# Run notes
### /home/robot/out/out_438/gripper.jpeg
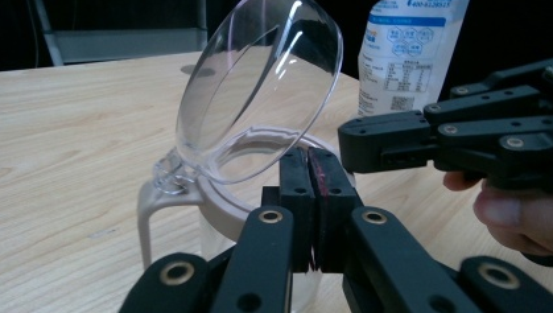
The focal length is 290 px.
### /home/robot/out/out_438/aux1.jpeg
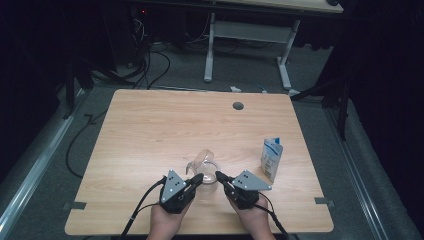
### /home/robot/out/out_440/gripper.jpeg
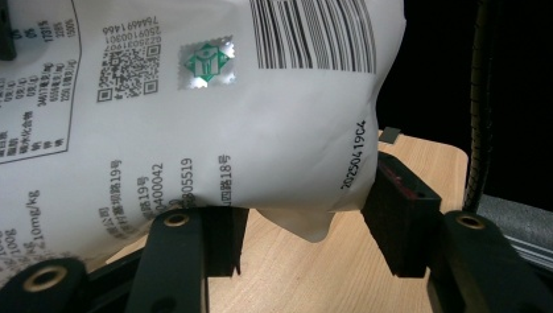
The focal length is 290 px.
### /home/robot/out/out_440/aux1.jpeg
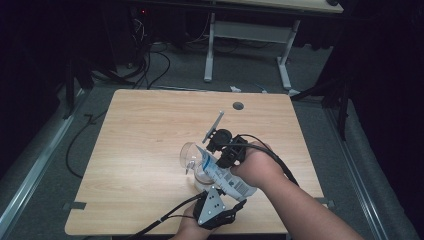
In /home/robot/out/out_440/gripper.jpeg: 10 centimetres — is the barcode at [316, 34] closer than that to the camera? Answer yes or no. yes
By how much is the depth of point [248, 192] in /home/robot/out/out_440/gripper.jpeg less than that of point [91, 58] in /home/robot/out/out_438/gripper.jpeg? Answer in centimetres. 130.9 centimetres
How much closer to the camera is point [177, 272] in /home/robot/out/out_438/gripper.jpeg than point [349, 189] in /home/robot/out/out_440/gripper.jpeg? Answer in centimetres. 2.6 centimetres
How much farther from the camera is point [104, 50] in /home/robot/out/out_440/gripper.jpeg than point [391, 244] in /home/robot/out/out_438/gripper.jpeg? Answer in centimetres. 2.2 centimetres
